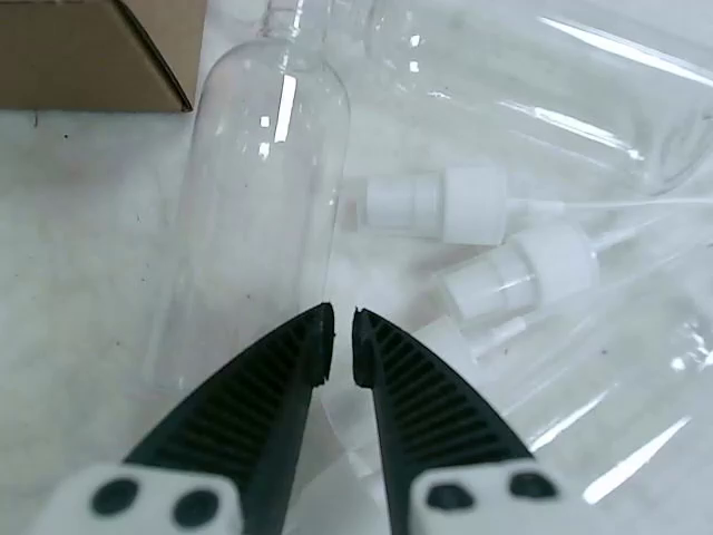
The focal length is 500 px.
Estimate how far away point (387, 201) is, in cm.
16.7
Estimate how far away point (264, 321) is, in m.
0.158
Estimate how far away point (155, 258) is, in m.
0.163
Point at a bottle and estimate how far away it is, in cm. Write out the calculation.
Pixel: (248, 255)
Endpoints: (185, 181), (334, 209)
Apparent span = √((334 - 185)² + (209 - 181)²) = 152 px
True span ≈ 5.1 cm
Distance = focal length · true span / apparent span = 500 · 5.1 / 152 = 16.8 cm
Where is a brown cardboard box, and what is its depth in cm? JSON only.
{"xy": [72, 55], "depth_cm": 13.6}
